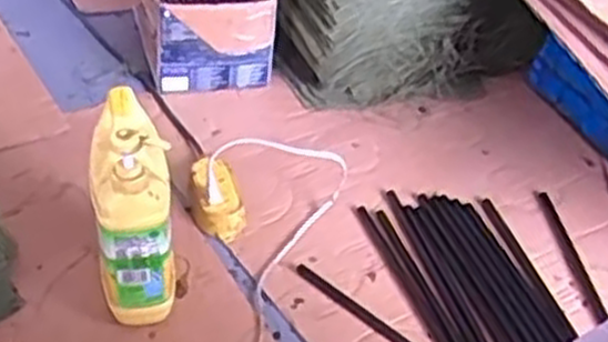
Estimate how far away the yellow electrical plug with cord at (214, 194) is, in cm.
105.1
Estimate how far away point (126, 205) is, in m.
0.86
